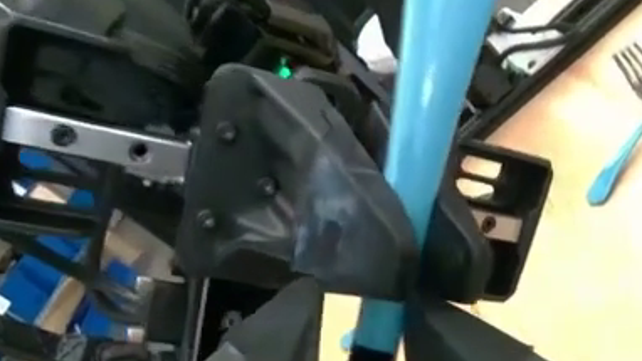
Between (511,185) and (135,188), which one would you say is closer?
(135,188)

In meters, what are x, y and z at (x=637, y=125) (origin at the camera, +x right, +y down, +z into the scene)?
(0.246, -0.043, 0.427)

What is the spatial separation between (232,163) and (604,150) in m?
0.384

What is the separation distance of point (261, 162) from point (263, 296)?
67 millimetres

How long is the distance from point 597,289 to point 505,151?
0.207 metres

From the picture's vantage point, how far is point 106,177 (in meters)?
0.163

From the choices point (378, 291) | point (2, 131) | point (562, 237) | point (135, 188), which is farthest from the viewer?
point (562, 237)

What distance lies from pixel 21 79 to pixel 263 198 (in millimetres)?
74

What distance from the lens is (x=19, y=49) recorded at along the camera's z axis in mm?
146

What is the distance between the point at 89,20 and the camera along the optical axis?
0.205m

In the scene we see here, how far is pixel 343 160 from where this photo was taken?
0.388ft

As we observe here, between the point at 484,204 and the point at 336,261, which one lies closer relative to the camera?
the point at 336,261

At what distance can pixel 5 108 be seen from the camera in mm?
142

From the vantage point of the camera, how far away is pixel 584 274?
0.373m

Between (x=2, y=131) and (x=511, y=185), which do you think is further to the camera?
(x=511, y=185)

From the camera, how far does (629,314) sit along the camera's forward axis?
0.328 meters

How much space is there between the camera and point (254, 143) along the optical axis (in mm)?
147

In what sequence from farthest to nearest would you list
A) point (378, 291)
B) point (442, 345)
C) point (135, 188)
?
point (135, 188) → point (378, 291) → point (442, 345)

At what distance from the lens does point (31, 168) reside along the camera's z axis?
0.154 meters

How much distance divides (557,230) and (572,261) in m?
0.036

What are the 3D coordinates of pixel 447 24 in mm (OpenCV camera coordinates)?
(20, -25, 88)

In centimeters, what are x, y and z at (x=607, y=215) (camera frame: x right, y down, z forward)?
(20.5, 2.6, 39.1)
